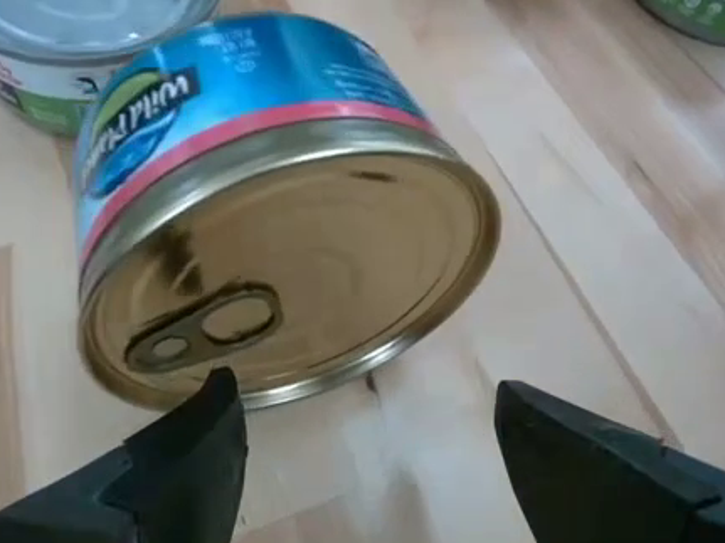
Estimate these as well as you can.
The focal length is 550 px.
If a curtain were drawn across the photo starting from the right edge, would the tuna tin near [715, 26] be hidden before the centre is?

yes

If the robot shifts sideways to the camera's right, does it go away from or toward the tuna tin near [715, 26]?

toward

